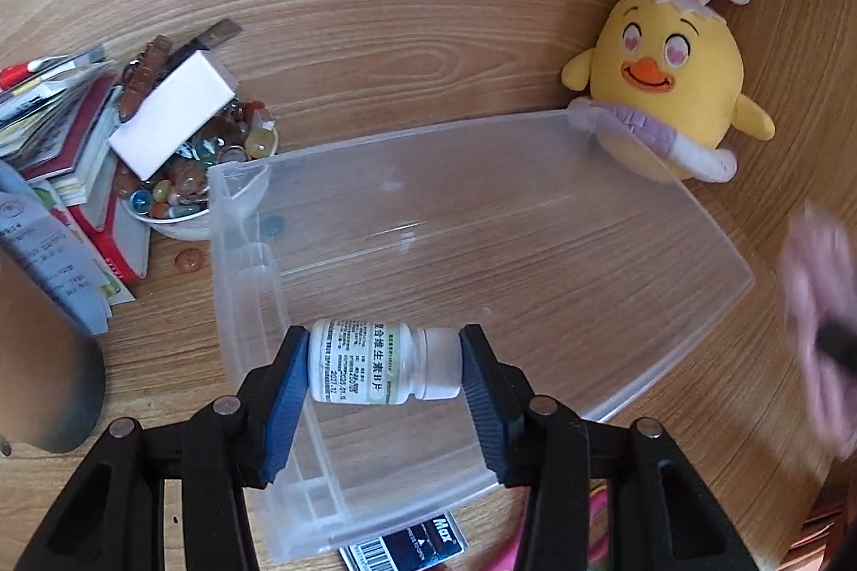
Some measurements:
**Question:** Measure the straight-line distance from the small dark-blue barcoded packet at (391,558) to the printed label at (361,353). In cm, please. No need to be exact. Digits only.
**Answer:** 10

**Question:** Would the printed label at (361,353) go between two walls 5.8 centimetres apart? Answer yes or no.
**Answer:** yes

